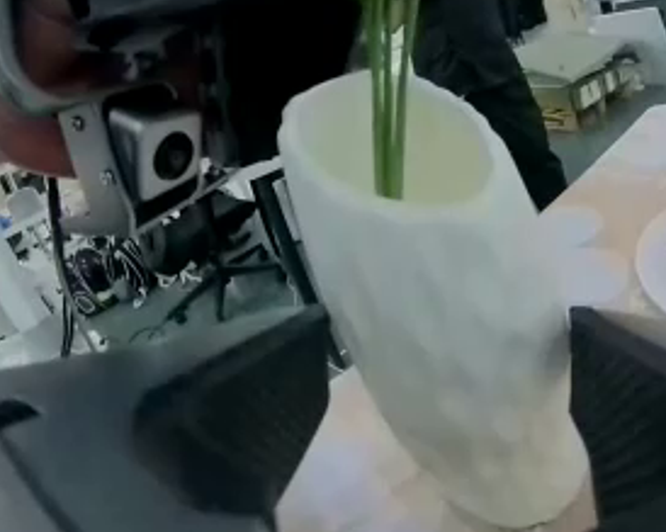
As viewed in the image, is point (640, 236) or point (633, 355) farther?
point (640, 236)

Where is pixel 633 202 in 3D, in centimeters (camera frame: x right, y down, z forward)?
(27.9, -4.0, 27.1)

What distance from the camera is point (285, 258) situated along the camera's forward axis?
128.1 centimetres

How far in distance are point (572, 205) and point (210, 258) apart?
1.962m

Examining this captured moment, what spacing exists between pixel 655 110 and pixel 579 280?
0.365 meters

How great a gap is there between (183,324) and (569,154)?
2.522 meters

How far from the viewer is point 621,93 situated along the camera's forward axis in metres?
2.015

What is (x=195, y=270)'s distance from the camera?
2.436 metres

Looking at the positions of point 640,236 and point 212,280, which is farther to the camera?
point 212,280

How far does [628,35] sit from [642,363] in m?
3.157

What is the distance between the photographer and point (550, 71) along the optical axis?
177.9 cm

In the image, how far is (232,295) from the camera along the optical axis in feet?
7.505

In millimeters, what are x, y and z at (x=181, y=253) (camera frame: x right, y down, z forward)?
(-742, -31, 1879)

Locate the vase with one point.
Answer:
(441, 270)

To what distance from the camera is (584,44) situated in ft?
6.164

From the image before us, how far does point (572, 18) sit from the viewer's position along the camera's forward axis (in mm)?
2141

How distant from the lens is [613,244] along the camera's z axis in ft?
0.832
